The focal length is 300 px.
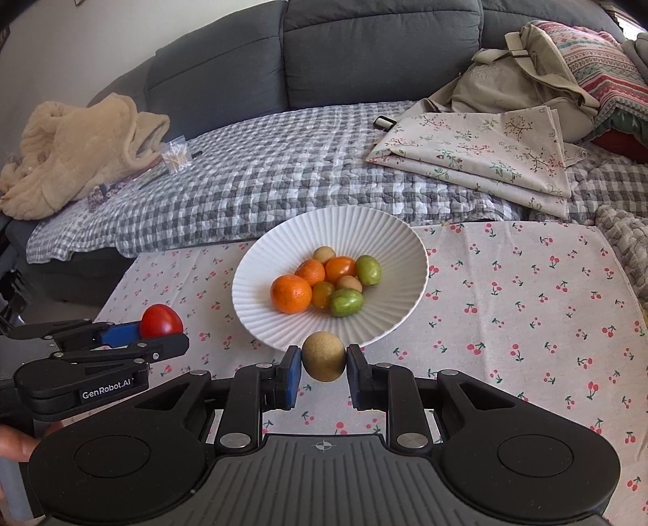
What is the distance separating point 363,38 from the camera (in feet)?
2.030

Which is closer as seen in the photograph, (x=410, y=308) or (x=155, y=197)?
(x=410, y=308)

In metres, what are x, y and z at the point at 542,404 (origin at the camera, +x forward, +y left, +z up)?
(0.198, -0.190, -0.109)

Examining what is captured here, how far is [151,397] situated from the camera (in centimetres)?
7.2

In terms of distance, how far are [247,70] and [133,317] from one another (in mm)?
799

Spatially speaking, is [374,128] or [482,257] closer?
[482,257]

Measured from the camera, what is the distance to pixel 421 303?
311 millimetres

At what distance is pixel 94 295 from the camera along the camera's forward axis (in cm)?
84.3

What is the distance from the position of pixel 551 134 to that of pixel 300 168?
1.374 feet

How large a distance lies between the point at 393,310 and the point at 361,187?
20.9cm

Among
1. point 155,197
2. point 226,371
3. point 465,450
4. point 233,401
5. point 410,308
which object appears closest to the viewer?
point 465,450

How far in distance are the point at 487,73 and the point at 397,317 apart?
60.3 centimetres

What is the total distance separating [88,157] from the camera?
2.710 feet

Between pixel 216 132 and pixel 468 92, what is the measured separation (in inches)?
28.04

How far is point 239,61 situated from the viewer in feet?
2.455

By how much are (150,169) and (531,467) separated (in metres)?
1.087

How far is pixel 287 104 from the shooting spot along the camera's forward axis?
2.715 feet

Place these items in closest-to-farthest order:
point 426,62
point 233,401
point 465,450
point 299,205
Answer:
point 465,450
point 233,401
point 299,205
point 426,62

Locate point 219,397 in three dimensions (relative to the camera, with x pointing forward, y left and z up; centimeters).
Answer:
(8.4, 3.2, -3.6)

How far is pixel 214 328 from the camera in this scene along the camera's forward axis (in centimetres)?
35.6

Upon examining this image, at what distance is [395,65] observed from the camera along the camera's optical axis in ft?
2.048

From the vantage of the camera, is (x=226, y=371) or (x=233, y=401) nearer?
(x=233, y=401)

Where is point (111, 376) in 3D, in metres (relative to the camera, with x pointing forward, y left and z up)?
(0.130, 0.117, -0.053)
